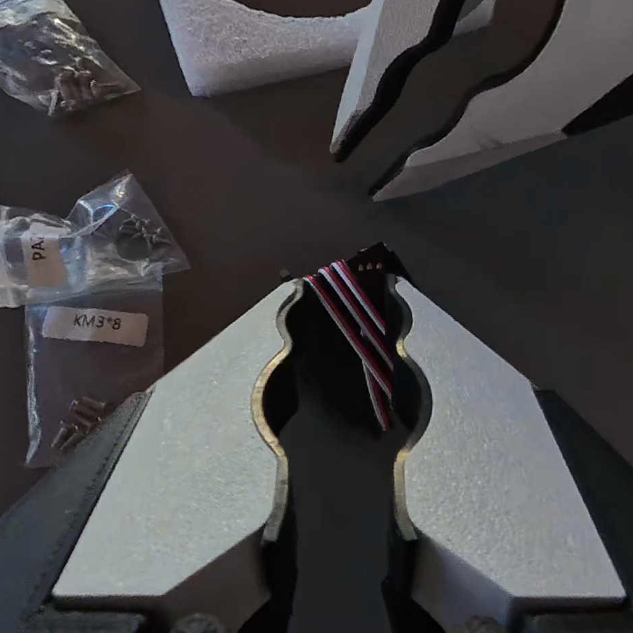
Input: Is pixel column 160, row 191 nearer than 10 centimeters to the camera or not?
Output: No.
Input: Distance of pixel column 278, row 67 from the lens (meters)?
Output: ~0.198 meters.
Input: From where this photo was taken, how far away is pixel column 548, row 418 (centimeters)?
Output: ~8.6 centimeters.
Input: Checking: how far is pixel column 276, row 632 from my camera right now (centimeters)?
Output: ~14.8 centimeters.
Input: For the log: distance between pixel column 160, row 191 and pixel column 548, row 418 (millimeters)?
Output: ~150 millimeters.
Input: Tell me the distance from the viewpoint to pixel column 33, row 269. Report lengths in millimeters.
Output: ~162 millimeters.
